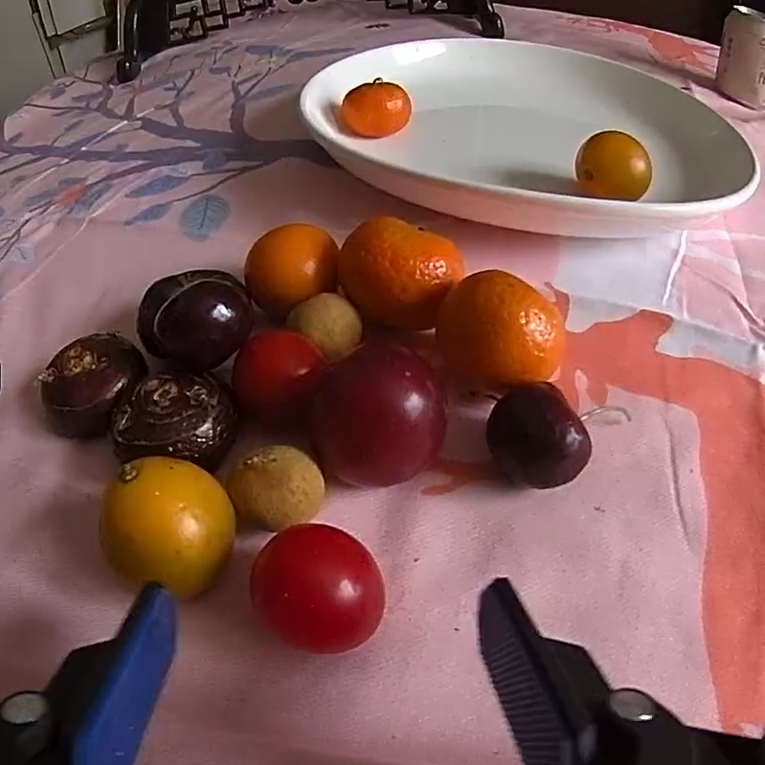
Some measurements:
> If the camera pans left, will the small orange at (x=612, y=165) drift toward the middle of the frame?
no
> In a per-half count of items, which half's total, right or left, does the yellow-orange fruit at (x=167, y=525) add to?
left
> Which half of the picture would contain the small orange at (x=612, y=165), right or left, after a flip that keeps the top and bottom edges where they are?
left
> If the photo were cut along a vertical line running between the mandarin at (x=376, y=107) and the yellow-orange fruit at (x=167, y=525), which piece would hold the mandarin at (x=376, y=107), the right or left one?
right
